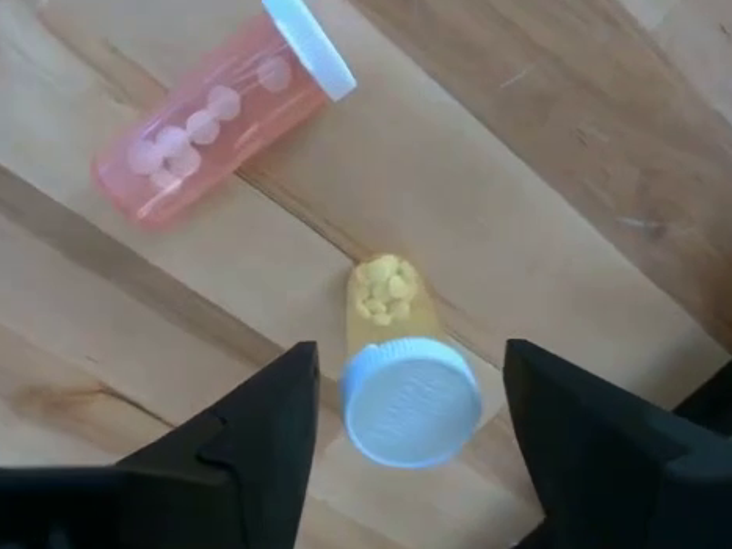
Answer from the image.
Taking depth into account, the point at column 541, row 245 and the upright yellow bottle at column 398, row 364 are 3.2in apart.
The camera sees the upright yellow bottle at column 398, row 364 at a depth of 3.8in.
The distance between the camera and the point at column 707, row 383 comes out to 7.0in.
From the viewpoint of this photo, the point at column 326, row 61 is 4.9in away.
The depth of the point at column 433, row 118 is 5.5in.
The scene depth at the point at column 541, row 245 is 6.2in.
In this photo, of the point at column 260, row 83 and the point at column 428, row 396, the more distant one is the point at column 260, row 83.
Between the point at column 707, row 383 and the point at column 356, row 79, the distance is 6.3in.
